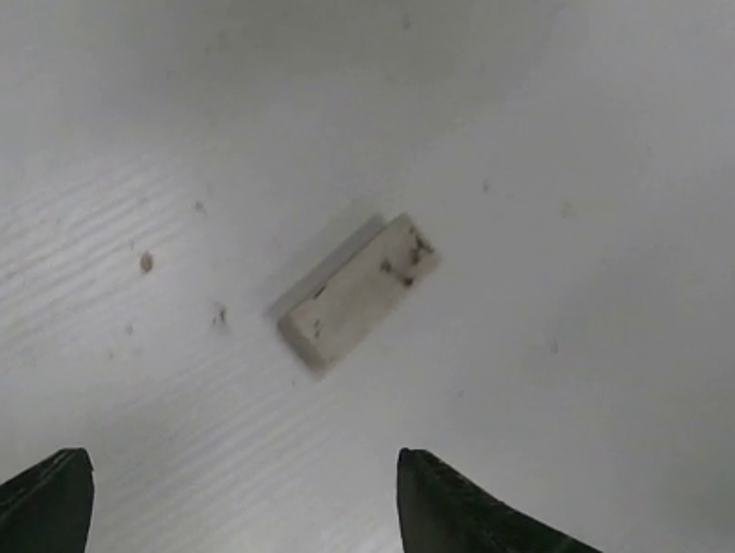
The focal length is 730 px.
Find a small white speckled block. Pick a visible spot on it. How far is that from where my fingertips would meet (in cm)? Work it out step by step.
Where the fingertips would meet: at (239, 465), depth ≈ 14.9 cm
Small white speckled block: at (366, 287), depth ≈ 22.3 cm
Forward = object depth - fingertip depth = 22.3 - 14.9 = 7.4 cm
Right of the fingertips ≈ 3.6 cm
Down from the fingertips ≈ -4.6 cm
Total distance = √(forward² + right² + down²) = √(7.4² + 3.6² + (-4.6)²) = 9.4 cm
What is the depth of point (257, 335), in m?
0.221
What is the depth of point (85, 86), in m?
0.214
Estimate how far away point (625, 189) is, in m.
0.275
